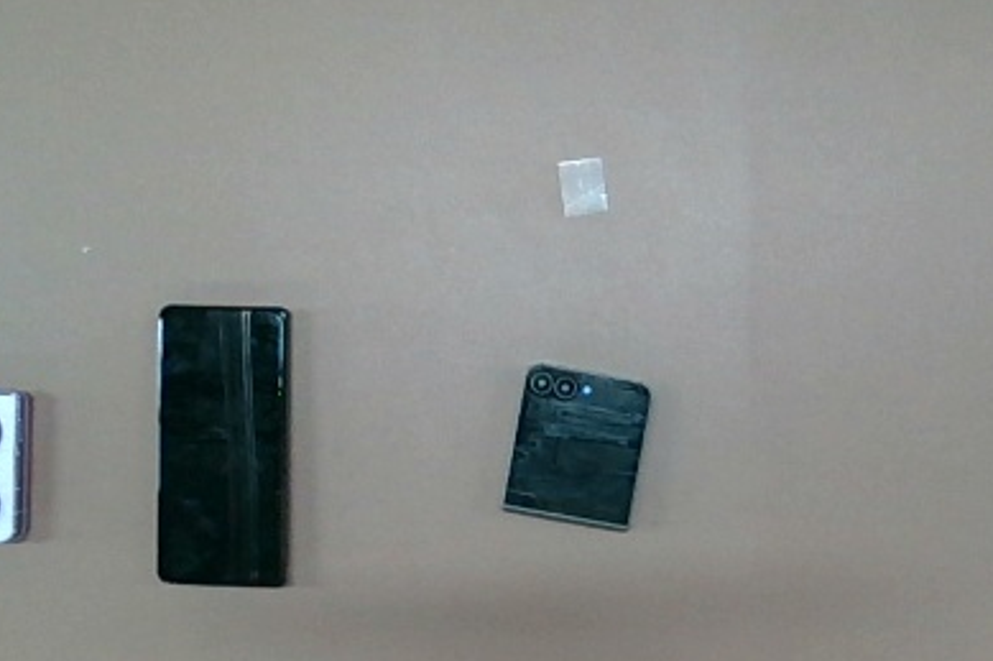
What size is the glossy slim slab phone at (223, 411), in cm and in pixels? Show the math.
Physical size: about 15.3 cm
Endpoints: (223, 307), (223, 583)
Size in the image = 583 - 307 = 276 px
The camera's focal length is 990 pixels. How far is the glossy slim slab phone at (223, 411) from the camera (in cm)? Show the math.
Depth = focal length * physical size / size in the image = 990 * 15.3 / 276 = 54.9 cm
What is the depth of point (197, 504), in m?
0.549
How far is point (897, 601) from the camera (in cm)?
56.3
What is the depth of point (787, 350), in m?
0.552
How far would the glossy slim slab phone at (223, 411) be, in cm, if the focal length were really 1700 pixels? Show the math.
Depth = focal length * physical size / size in the image = 1700 * 15.3 / 276 = 94.2 cm
